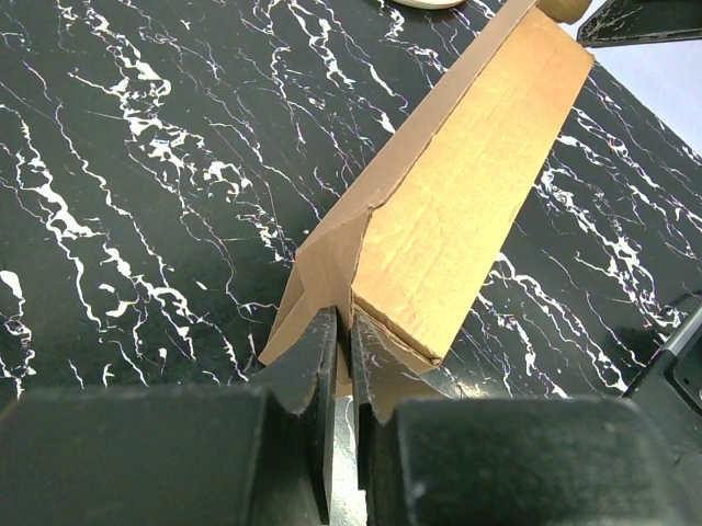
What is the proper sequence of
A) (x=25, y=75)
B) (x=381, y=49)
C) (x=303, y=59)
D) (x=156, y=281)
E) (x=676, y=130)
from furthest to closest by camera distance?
(x=676, y=130), (x=381, y=49), (x=303, y=59), (x=25, y=75), (x=156, y=281)

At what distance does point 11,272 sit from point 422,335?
31.5 cm

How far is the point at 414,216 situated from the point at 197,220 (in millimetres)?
238

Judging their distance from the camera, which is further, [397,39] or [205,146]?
[397,39]

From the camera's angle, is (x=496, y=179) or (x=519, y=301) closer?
(x=496, y=179)

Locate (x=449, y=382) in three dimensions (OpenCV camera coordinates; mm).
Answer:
(81, 97, 358)

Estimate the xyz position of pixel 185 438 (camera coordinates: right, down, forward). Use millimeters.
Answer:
(-14, 15, 37)

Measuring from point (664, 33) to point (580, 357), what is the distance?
0.884 feet

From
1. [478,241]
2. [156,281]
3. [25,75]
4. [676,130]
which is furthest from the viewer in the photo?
[676,130]

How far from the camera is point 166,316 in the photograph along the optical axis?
1.072 feet

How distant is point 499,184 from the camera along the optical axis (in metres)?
0.216

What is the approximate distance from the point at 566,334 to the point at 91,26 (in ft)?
1.844

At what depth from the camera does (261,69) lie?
18.06 inches

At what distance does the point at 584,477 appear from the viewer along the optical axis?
0.111 ft

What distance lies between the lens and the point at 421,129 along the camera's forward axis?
0.227 meters

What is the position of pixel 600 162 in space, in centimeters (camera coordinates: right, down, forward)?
(30.7, -12.9, 52.5)

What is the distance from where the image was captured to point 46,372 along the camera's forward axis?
292 millimetres

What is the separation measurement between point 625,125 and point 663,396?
0.366m

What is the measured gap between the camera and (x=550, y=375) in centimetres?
38.3

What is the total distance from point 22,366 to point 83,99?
24.6 centimetres

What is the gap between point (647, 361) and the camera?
1.364 feet

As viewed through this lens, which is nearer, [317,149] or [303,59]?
[317,149]

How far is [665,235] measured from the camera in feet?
1.634
